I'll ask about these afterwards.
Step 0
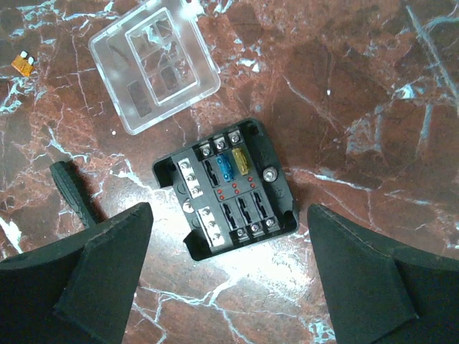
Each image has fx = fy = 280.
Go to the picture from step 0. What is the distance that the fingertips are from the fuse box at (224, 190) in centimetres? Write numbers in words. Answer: Six centimetres.
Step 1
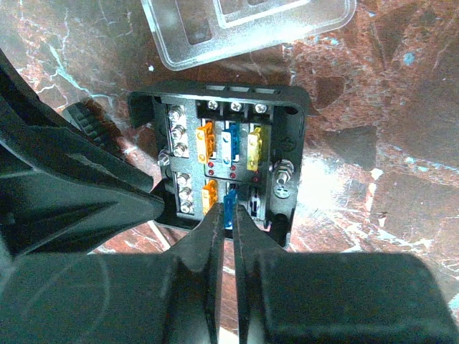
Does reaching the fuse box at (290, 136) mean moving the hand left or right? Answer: Right.
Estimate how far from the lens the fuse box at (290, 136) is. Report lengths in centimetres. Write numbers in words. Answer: Fourteen centimetres.
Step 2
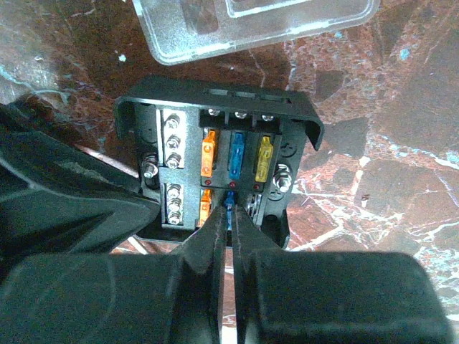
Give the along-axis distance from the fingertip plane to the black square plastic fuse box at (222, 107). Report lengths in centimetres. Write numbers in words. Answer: One centimetre.
